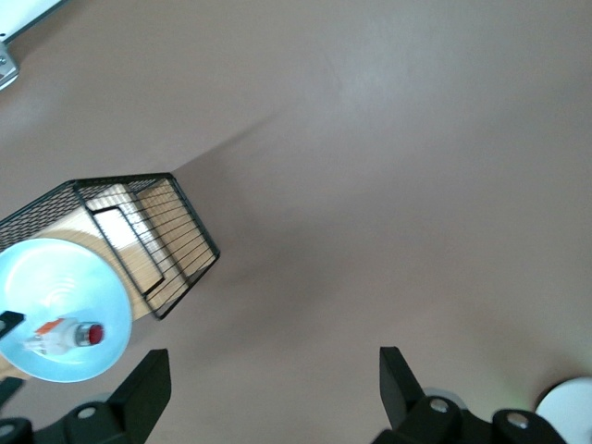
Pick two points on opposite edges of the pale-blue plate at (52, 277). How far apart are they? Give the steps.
Physical span ≈ 17.6 cm
Edges: (66, 241), (66, 381)
Apparent span = 381 - 241 = 140 px
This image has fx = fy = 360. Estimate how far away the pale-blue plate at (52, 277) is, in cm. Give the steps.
Depth = focal length × physical span / apparent span = 360 × 17.6 / 140 = 45.3 cm
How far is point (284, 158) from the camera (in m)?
0.56
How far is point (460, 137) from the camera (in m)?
0.54
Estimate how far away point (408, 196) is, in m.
0.56
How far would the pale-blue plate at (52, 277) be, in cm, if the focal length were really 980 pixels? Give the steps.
Depth = focal length × physical span / apparent span = 980 × 17.6 / 140 = 123.2 cm
